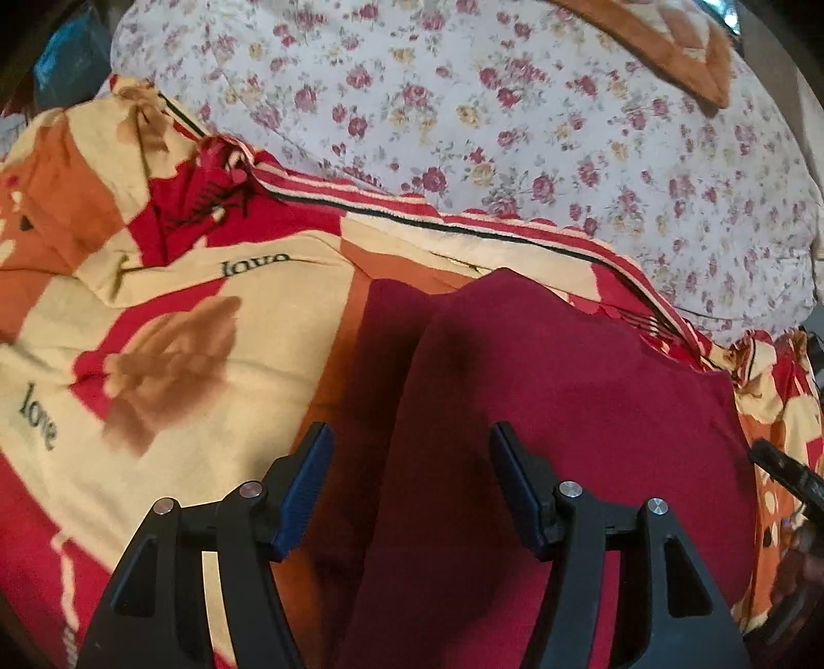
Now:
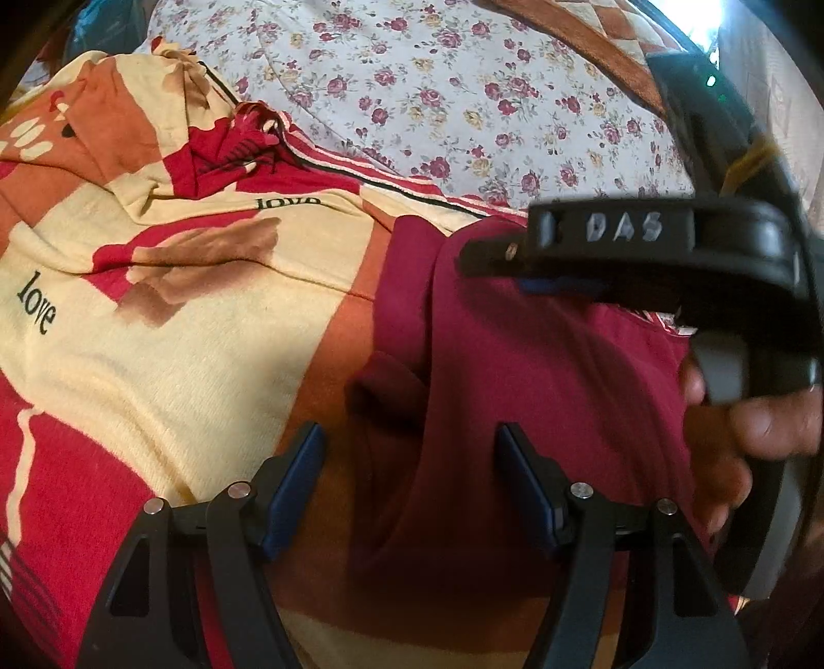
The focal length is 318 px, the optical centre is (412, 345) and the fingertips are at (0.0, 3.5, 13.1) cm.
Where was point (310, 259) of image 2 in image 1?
[273, 356]
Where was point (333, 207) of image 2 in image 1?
[306, 260]
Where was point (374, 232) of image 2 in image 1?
[354, 289]
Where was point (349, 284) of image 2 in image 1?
[316, 386]
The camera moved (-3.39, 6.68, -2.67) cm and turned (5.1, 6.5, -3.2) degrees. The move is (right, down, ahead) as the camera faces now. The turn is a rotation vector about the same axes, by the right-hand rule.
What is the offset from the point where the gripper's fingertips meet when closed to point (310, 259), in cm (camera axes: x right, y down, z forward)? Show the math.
Same point in image 1: (273, 356)
Lens distortion: small
Corrected for the turn = (273, 356) rotated by (-5.1, -6.5, 3.2) degrees = (225, 377)
Disparity in y = 377 - 259 = 118 px
Pixels from centre = 377 - 345 = 32 px
Depth = (focal length * move down - pixels from centre * move ahead) / disparity = (318 * 6.68 - 32 * (-2.67)) / 118 = (2124.24 - (-85.44)) / 118 = 2209.68 / 118 = 18.7 cm
Right of the camera ≈ -6.4 cm
Down from the camera ≈ -5.4 cm
Offset = (right, down, depth) - fingertips = (-6.4, -5.4, 18.7) - (0.0, 3.5, 13.1) = (-6.4, -8.9, 5.6) cm
Would the fingertips close on that exact spot? no
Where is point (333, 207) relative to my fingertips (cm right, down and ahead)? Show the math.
Same point in image 1: (306, 260)
Lens distortion: too large to triangulate
Depth by eye ≈ 24.3 cm
Right of the camera ≈ -6.6 cm
Down from the camera ≈ -11.6 cm
Offset = (right, down, depth) - fingertips = (-6.6, -11.6, 24.3) - (0.0, 3.5, 13.1) = (-6.6, -15.1, 11.2) cm
Would the fingertips close on that exact spot? no
